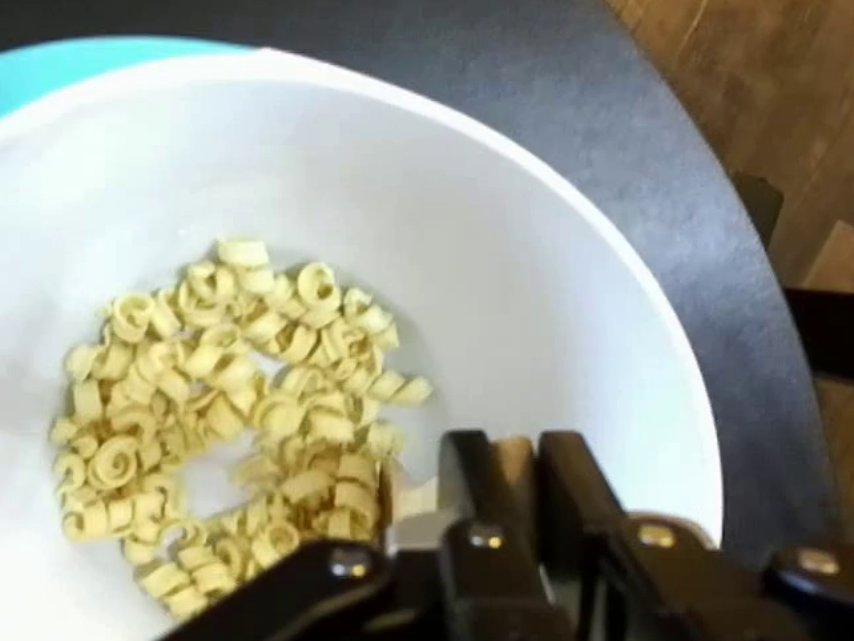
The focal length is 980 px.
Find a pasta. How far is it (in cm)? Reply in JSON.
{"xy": [206, 399], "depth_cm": 42.2}
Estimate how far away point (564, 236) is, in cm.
30.7
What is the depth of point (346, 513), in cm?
42.9
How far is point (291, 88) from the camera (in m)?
0.279
